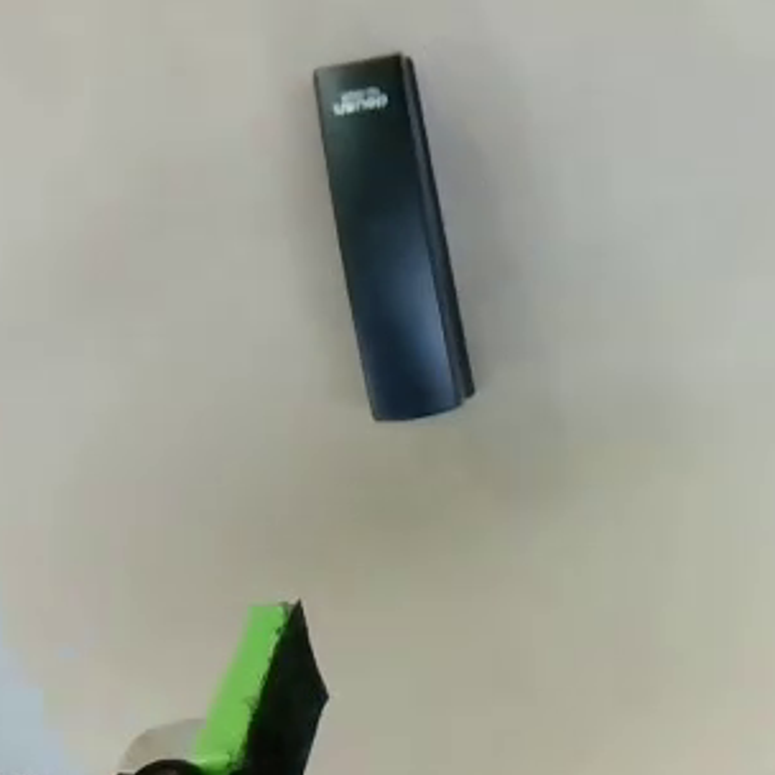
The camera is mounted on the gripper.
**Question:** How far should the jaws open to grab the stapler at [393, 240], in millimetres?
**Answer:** That'd be about 32 mm.

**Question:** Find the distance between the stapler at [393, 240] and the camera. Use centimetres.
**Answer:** I'd estimate 27.3 cm.

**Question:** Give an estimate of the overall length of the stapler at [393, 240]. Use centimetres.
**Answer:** Best guess, 10.9 cm.

